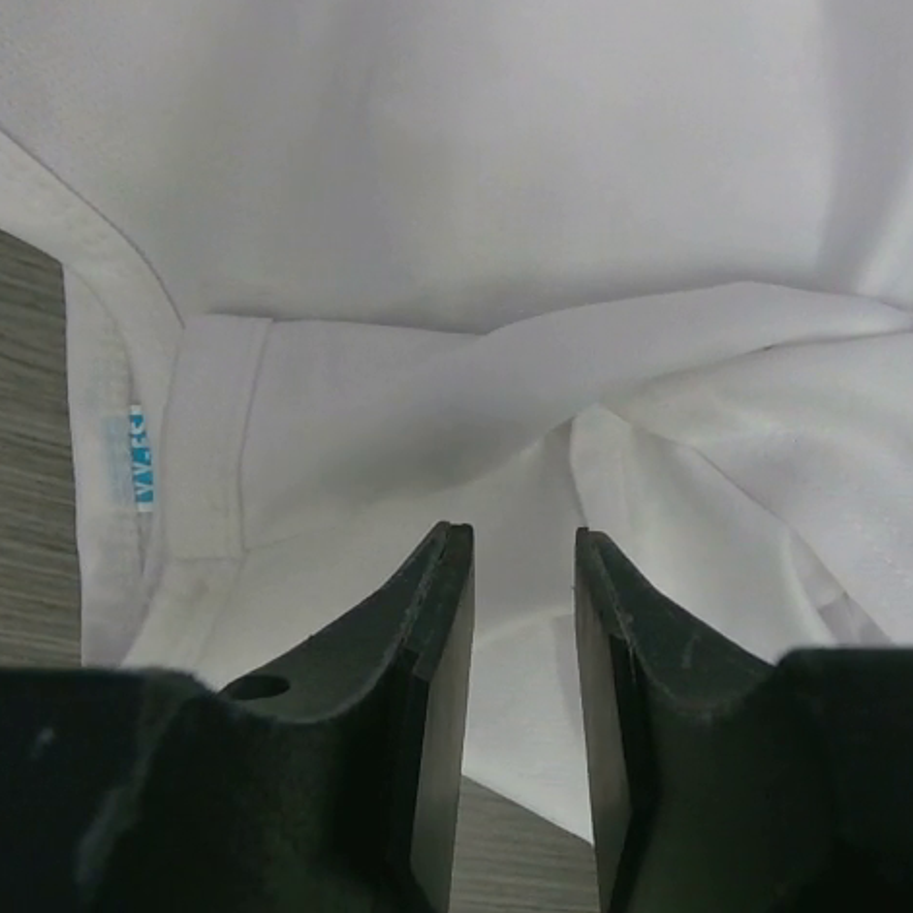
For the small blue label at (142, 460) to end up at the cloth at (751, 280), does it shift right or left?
right
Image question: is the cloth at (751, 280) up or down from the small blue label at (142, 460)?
up
